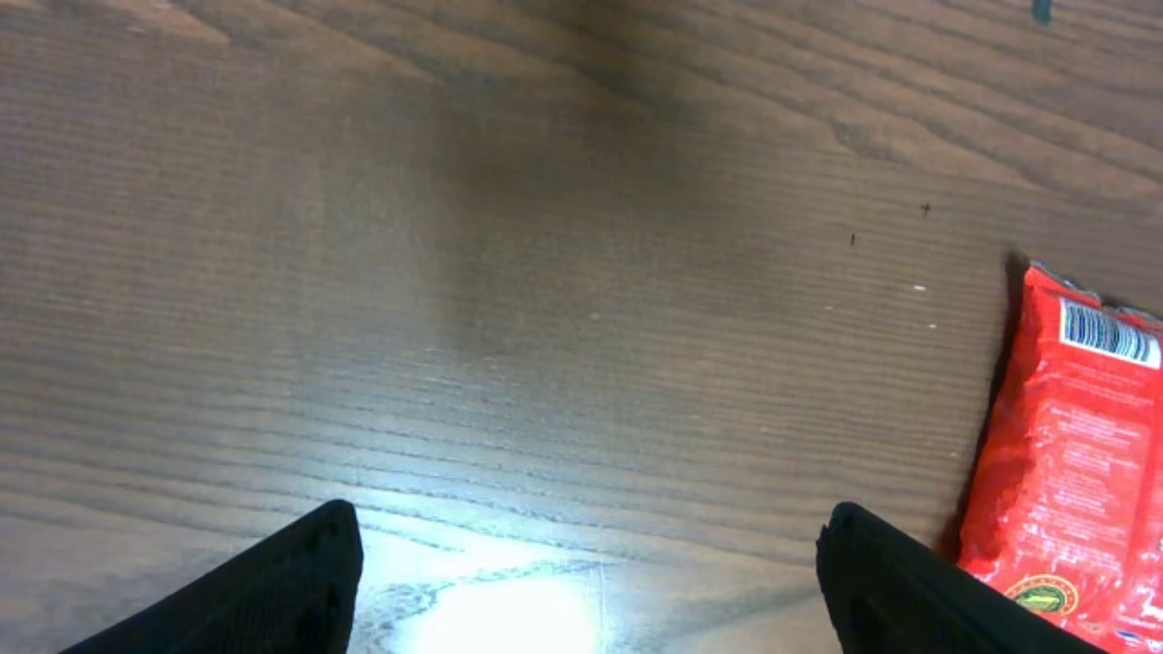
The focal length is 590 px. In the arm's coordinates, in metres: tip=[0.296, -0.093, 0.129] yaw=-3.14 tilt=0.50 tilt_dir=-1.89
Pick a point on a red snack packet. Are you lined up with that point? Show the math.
Red snack packet: at (1063, 518)
Going straight down, the gripper lands at: (522, 417)
Error right in the image ≈ 0.219 m
Error up in the image ≈ -0.040 m
Image right, in the arm's axes = (cos(yaw), sin(yaw)) = (cos(-3.14), sin(-3.14)) = (-1.000, -0.002)
Image up, in the arm's axes = (-sin(yaw), cos(yaw)) = (0.002, -1.000)
Move = error right × image right + error up × image up = 0.219 × (-1.000, -0.002) + (-0.040) × (0.002, -1.000) = (-0.219, 0.040) m
Target = tip + move = (0.296, -0.093) + (-0.219, 0.040) = (0.077, -0.053) m
Distance to move = √((-0.219)² + 0.040²) = 0.223 m
Lined up (within 0.02 m)? 0.223 ≥ 0.02, so no
